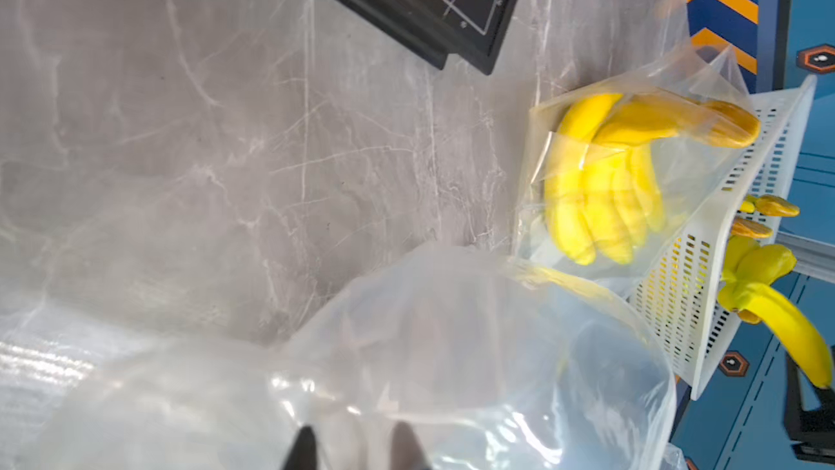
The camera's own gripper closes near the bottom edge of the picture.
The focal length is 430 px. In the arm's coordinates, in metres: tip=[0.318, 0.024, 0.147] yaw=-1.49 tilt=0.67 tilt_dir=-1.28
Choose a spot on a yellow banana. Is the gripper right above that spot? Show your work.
Yellow banana: pixel (588, 111)
Spot straight below the gripper: (174, 239)
Offset right in the image ≈ 0.323 m
Offset up in the image ≈ 0.026 m
Image right, in the arm's axes = (cos(yaw), sin(yaw)) = (cos(-1.49), sin(-1.49)) = (0.081, -0.997)
Image up, in the arm's axes = (-sin(yaw), cos(yaw)) = (0.997, 0.081)
Move = offset right × image right + offset up × image up = 0.323 × (0.081, -0.997) + 0.026 × (0.997, 0.081) = (0.052, -0.320) m
Goal = tip + move = (0.318, 0.024) + (0.052, -0.320) = (0.370, -0.296) m
Length of the move = √(0.052² + (-0.320)²) = 0.324 m
Lined up (within 0.02 m)? 0.324 ≥ 0.02, so no
